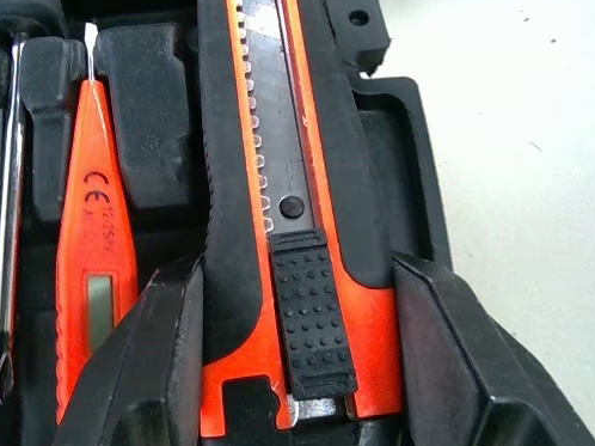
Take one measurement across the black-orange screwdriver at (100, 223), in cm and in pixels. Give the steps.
Actual size ~ 1.4 cm
Edges: (61, 223), (129, 223)
Size in pixels = 129 - 61 = 68 px
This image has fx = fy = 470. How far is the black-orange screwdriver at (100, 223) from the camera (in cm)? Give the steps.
Distance from the camera = focal length * actual size / size in pixels = 470 * 1.4 / 68 = 9.7 cm
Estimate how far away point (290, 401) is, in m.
0.091
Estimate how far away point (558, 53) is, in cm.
13.5
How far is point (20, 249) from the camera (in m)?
0.107
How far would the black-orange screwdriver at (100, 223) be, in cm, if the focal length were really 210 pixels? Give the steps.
Distance from the camera = focal length * actual size / size in pixels = 210 * 1.4 / 68 = 4.3 cm
